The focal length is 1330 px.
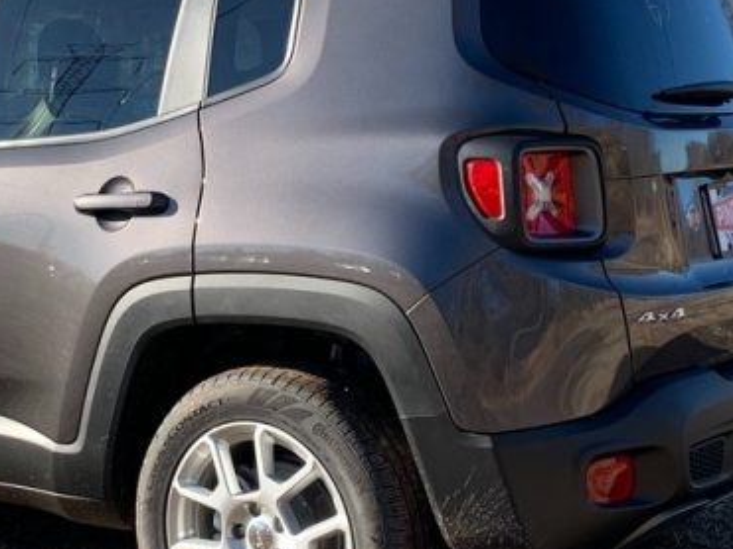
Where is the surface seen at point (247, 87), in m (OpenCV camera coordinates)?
(-0.29, -0.46, 3.28)

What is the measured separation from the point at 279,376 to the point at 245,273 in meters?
0.26

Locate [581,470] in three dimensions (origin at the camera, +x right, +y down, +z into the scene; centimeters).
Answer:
(45, 42, 296)

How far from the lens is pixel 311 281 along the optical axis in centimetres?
305

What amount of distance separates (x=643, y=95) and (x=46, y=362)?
165cm

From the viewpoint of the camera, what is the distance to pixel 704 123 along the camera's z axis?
3.46 meters

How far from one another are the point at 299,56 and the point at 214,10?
1.05 feet

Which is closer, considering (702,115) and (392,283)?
(392,283)

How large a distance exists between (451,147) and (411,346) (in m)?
0.45

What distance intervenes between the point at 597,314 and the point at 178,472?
108 cm

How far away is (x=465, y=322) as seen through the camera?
2923 mm

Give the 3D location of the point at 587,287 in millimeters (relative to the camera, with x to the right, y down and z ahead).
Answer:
(477, 25, 2987)

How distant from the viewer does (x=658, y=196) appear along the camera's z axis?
3224mm

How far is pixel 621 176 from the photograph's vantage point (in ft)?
10.3

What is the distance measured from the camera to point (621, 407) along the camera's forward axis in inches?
119

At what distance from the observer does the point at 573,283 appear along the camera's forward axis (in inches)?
117

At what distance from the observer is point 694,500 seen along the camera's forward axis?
10.4 feet

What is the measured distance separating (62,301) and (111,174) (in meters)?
0.35

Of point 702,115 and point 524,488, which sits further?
point 702,115

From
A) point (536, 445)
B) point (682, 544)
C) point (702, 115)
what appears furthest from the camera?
point (682, 544)

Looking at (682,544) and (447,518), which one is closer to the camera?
(447,518)

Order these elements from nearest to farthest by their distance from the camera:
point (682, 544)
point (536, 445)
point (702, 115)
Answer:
point (536, 445) < point (702, 115) < point (682, 544)

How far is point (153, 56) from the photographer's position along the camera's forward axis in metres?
3.45
